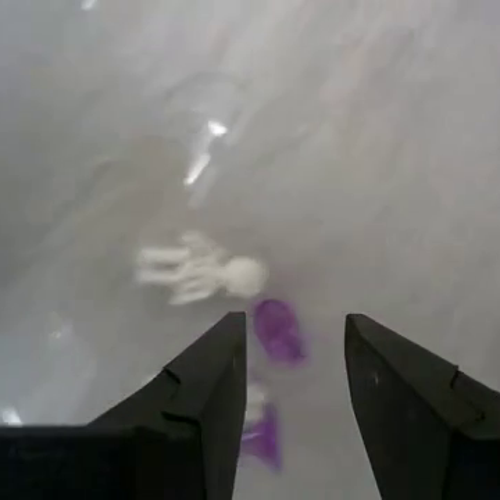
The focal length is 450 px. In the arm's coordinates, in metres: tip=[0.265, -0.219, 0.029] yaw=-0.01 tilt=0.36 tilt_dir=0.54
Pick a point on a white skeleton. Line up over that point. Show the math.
White skeleton: pixel (202, 271)
Spot straight below the gripper: (258, 300)
Offset right in the image ≈ -0.018 m
Offset up in the image ≈ 0.012 m
Image right, in the arm's axes = (cos(yaw), sin(yaw)) = (cos(-0.01), sin(-0.01)) = (1.000, -0.010)
Image up, in the arm's axes = (-sin(yaw), cos(yaw)) = (0.010, 1.000)
Move = offset right * image right + offset up * image up = -0.018 * (1.000, -0.010) + 0.012 * (0.010, 1.000) = (-0.018, 0.012) m
Target = tip + move = (0.265, -0.219) + (-0.018, 0.012) = (0.247, -0.207) m
Length of the move = sqrt((-0.018)^2 + 0.012^2) = 0.022 m
Lined up before the move (within 0.02 m)? 0.022 >= 0.02, so no
